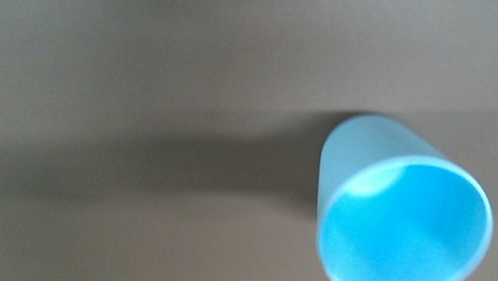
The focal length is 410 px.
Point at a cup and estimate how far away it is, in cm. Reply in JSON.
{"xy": [403, 216], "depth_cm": 24.1}
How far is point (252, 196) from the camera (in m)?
0.270
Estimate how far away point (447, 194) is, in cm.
22.0
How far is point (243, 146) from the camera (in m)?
0.255
